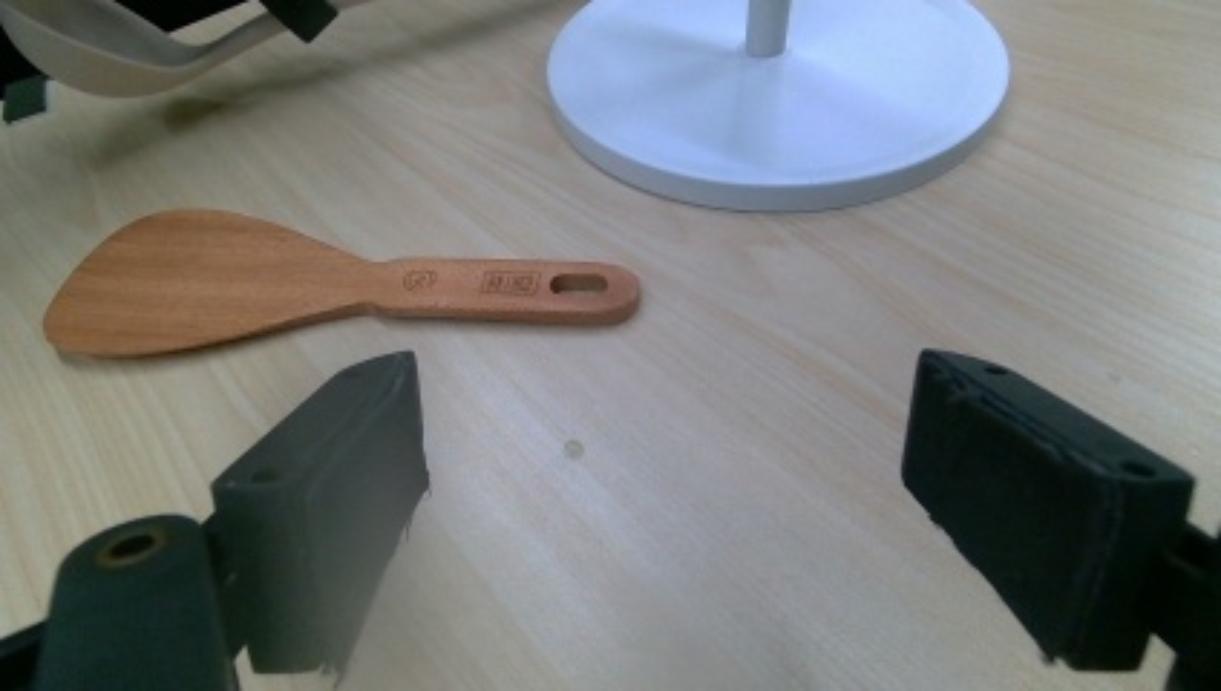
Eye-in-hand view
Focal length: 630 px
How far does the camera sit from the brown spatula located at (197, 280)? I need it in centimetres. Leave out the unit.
23.9
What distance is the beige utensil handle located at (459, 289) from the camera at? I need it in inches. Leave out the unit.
8.6
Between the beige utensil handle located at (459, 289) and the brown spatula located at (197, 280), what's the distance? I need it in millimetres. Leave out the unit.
108
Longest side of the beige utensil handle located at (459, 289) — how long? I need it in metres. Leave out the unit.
0.093
